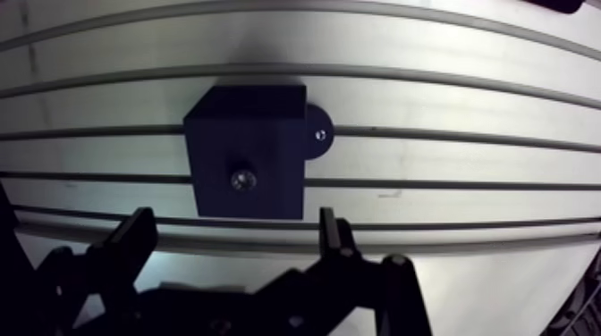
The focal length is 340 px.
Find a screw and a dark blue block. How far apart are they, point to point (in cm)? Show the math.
Screw: pixel (242, 180), depth ≈ 21.2 cm
Dark blue block: pixel (245, 129), depth ≈ 20.1 cm
Offset in the image plane ≈ 3.0 cm
Depth offset = 21.2 − 20.1 = 1.1 cm
Distance = √(offset in the image plane² + depth offset²) = √(3.0² + 1.1²) = 3.2 cm
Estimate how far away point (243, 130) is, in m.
0.201
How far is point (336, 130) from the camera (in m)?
0.281
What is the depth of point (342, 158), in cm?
28.9
